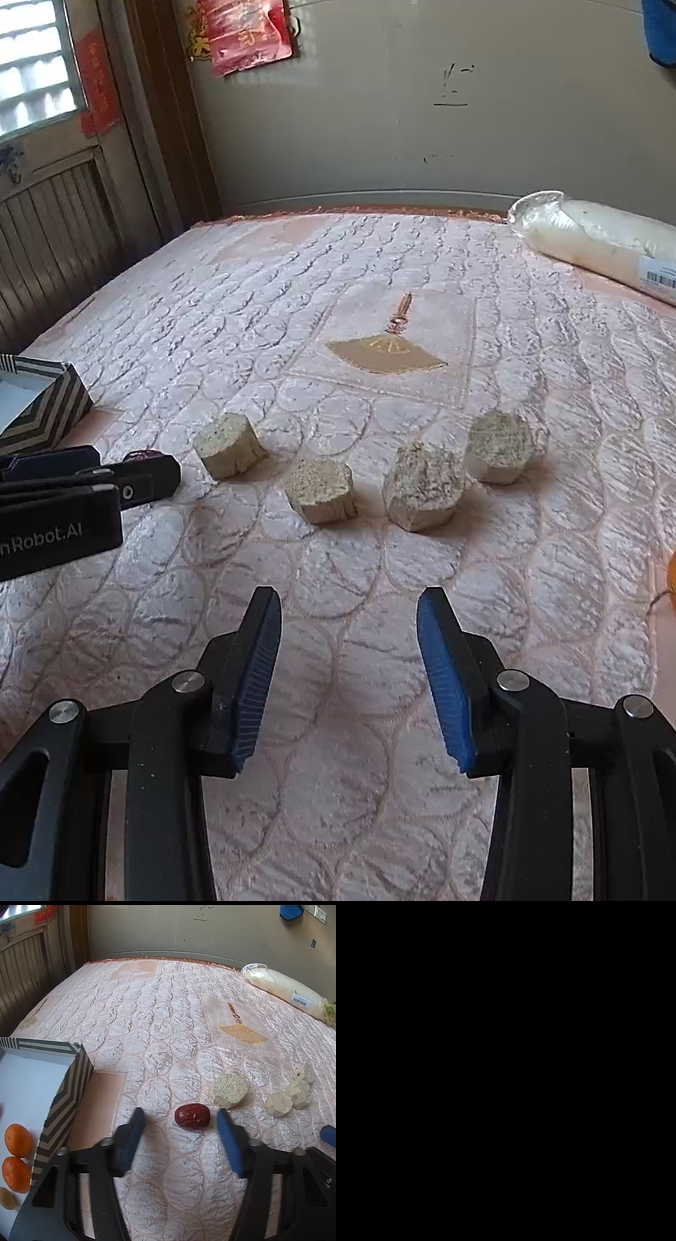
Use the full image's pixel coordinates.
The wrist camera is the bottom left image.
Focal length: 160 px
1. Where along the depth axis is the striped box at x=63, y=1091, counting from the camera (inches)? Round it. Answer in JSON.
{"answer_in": 4}
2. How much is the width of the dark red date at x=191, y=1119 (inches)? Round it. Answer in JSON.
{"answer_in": 1}
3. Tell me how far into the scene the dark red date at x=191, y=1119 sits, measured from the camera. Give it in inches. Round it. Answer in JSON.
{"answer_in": 5}
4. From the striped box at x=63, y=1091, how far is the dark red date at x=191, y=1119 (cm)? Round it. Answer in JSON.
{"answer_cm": 10}
